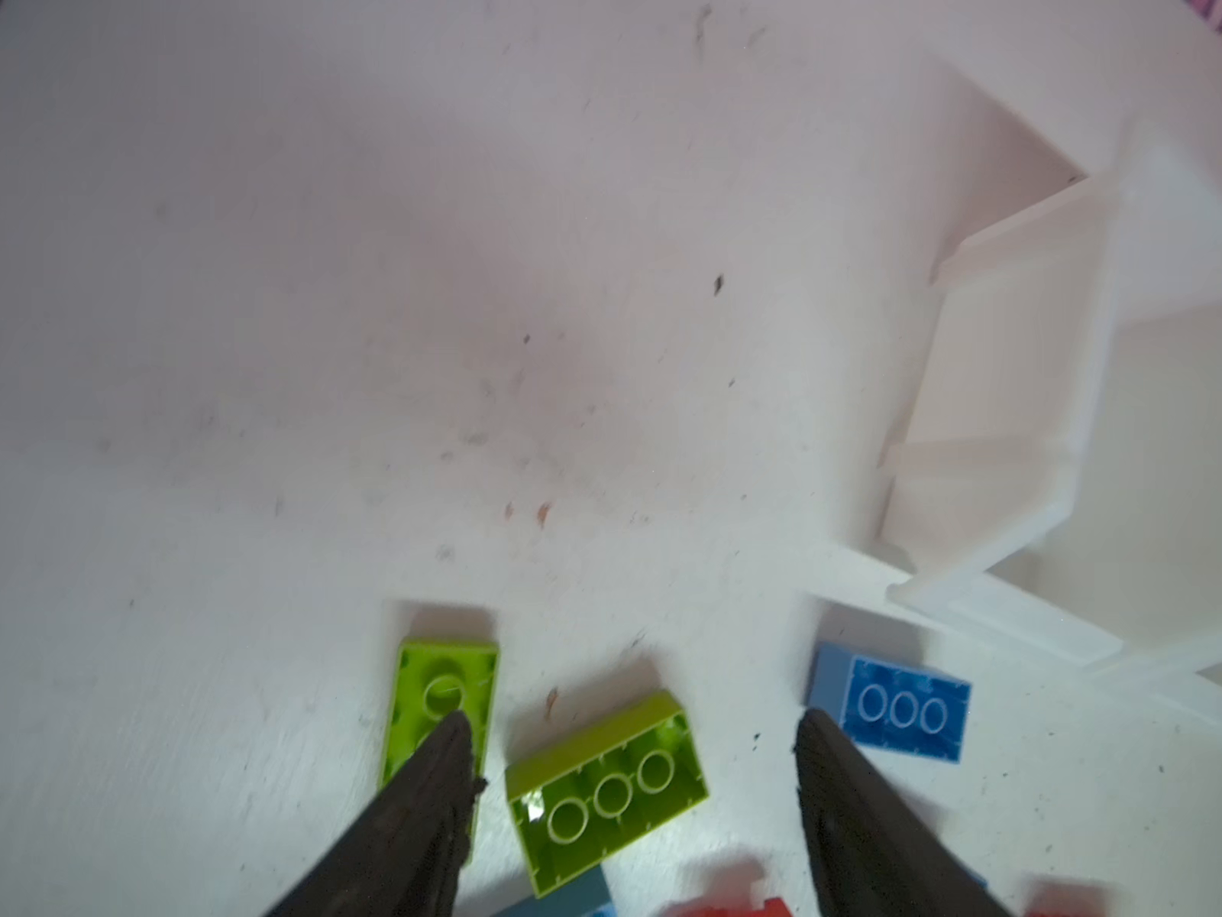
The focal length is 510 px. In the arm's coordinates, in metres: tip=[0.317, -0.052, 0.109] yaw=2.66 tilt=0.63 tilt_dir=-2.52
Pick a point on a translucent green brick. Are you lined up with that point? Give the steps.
Translucent green brick: at (444, 673)
Where the gripper would land if it went straight down: (543, 622)
Error right in the picture: about -0.034 m
Error up in the picture: about -0.012 m
Picture right, in the arm's axes = (cos(yaw), sin(yaw)) = (cos(2.66), sin(2.66)) = (-0.886, 0.463)
Picture up, in the arm's axes = (-sin(yaw), cos(yaw)) = (-0.463, -0.886)
Move = error right * picture right + error up * picture up = -0.034 * (-0.886, 0.463) + (-0.012) * (-0.463, -0.886) = (0.036, -0.005) m
Target = tip + move = (0.317, -0.052) + (0.036, -0.005) = (0.353, -0.057) m
Distance to move = sqrt(0.036^2 + (-0.005)^2) = 0.036 m
Lined up (within 0.02 m)? 0.036 >= 0.02, so no
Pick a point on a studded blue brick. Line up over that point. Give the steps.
Studded blue brick: at (897, 708)
Where the gripper would land if it went straight down: (543, 622)
Error right in the picture: about 0.144 m
Error up in the picture: about -0.041 m
Picture right, in the arm's axes = (cos(yaw), sin(yaw)) = (cos(2.66), sin(2.66)) = (-0.886, 0.463)
Picture up, in the arm's axes = (-sin(yaw), cos(yaw)) = (-0.463, -0.886)
Move = error right * picture right + error up * picture up = 0.144 * (-0.886, 0.463) + (-0.041) * (-0.463, -0.886) = (-0.109, 0.103) m
Target = tip + move = (0.317, -0.052) + (-0.109, 0.103) = (0.208, 0.051) m
Distance to move = sqrt((-0.109)^2 + 0.103^2) = 0.150 m
Lined up already (within 0.02 m)? 0.150 >= 0.02, so no
